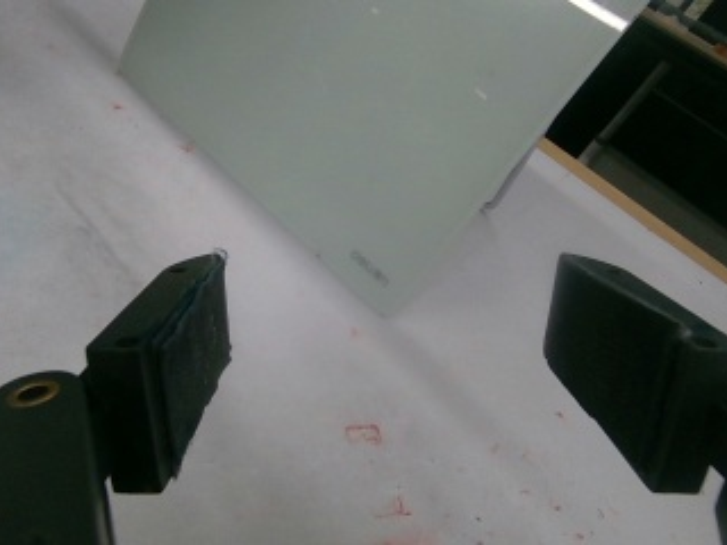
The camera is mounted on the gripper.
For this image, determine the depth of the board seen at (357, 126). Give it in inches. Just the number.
9
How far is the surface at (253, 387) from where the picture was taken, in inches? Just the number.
7
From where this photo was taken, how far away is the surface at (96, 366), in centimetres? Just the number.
6
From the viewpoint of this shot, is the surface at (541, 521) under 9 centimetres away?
No
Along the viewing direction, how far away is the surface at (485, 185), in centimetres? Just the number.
20
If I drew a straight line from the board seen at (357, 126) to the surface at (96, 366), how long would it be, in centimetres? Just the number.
18
